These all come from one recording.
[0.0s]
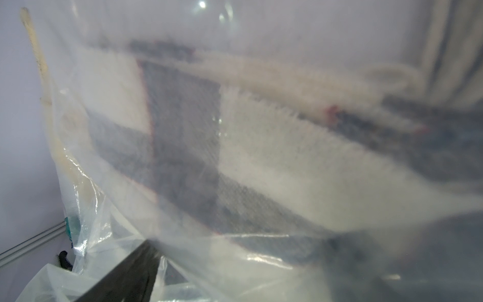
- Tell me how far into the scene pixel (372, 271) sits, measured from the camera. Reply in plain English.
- The distance from the camera to pixel (372, 271) is 6.9 cm.
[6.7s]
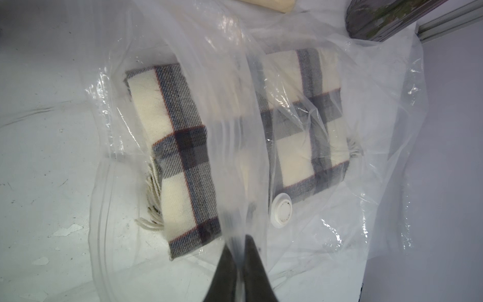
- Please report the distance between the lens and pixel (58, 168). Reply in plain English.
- The camera is separated from pixel (58, 168) by 23.1 cm.
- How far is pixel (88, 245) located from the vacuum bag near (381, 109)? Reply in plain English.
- The real-world distance between pixel (88, 245) and the vacuum bag near (381, 109) is approximately 62.1 cm.
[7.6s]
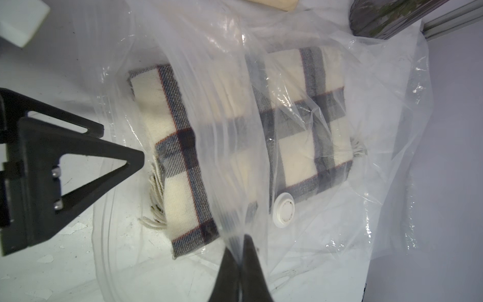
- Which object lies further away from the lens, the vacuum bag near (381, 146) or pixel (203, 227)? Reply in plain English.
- Between the vacuum bag near (381, 146) and pixel (203, 227), the more distant from the lens is the vacuum bag near (381, 146).
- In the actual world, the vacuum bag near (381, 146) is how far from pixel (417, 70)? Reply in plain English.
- Pixel (417, 70) lies at a distance from the vacuum bag near (381, 146) of about 21.8 cm.
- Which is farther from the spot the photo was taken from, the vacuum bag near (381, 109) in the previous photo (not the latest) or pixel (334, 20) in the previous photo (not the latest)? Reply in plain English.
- Depth comparison of the vacuum bag near (381, 109) in the previous photo (not the latest) and pixel (334, 20) in the previous photo (not the latest): the farther is the vacuum bag near (381, 109) in the previous photo (not the latest).
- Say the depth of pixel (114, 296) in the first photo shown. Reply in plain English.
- The depth of pixel (114, 296) in the first photo shown is 6.3 cm.
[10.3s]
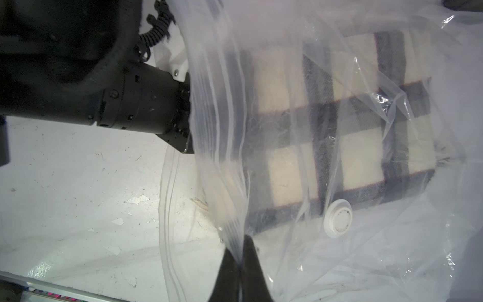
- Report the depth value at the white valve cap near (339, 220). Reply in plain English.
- The white valve cap near (339, 220) appears at a camera distance of 27.2 cm.
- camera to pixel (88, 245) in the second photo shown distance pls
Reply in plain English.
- Measured from the camera, pixel (88, 245) in the second photo shown is 24.6 cm away.
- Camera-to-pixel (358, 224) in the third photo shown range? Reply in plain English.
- The range from the camera to pixel (358, 224) in the third photo shown is 42.5 cm.
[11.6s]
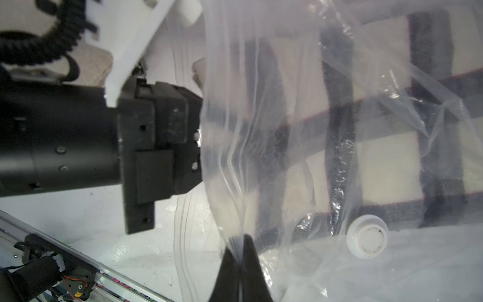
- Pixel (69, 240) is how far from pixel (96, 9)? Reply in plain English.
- The segment joining pixel (96, 9) and pixel (69, 240) has a length of 48.9 cm.
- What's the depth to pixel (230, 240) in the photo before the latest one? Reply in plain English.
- The camera is separated from pixel (230, 240) in the photo before the latest one by 8.6 cm.
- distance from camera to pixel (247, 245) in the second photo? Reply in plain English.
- In camera coordinates, pixel (247, 245) in the second photo has a depth of 8.4 cm.
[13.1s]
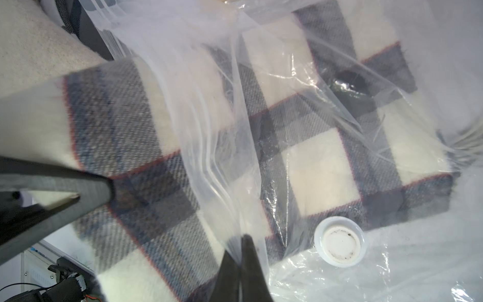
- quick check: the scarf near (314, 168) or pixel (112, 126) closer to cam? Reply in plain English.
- Depth-wise, of the scarf near (314, 168) and pixel (112, 126), the nearer is pixel (112, 126).
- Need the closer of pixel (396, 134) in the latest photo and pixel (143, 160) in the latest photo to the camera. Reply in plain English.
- Measured from the camera, the closer of pixel (396, 134) in the latest photo and pixel (143, 160) in the latest photo is pixel (143, 160) in the latest photo.
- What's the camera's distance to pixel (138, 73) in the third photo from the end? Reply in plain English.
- Relative to the camera, pixel (138, 73) in the third photo from the end sits at a depth of 13.4 cm.
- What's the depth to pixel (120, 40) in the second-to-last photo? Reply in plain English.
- Pixel (120, 40) in the second-to-last photo lies at roughly 8.2 cm from the camera.
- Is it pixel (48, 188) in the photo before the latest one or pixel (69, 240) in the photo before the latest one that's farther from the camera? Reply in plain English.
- Looking at pixel (48, 188) in the photo before the latest one and pixel (69, 240) in the photo before the latest one, the one further back is pixel (69, 240) in the photo before the latest one.
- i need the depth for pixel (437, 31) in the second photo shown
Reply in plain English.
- Pixel (437, 31) in the second photo shown lies at roughly 45.6 cm from the camera.
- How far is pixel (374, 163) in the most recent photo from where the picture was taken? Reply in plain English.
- The distance between the lens and pixel (374, 163) in the most recent photo is 19.4 cm.
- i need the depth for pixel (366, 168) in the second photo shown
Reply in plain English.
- The distance from the camera to pixel (366, 168) in the second photo shown is 41.3 cm.
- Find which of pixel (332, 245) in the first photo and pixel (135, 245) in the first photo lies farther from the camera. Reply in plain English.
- Seen from the camera, of pixel (332, 245) in the first photo and pixel (135, 245) in the first photo the further one is pixel (135, 245) in the first photo.
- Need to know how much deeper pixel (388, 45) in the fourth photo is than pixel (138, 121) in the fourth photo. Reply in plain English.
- With pixel (138, 121) in the fourth photo set to zero depth, pixel (388, 45) in the fourth photo sits at 10.9 cm.
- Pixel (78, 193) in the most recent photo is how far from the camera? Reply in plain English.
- The estimated depth of pixel (78, 193) in the most recent photo from the camera is 9.9 cm.
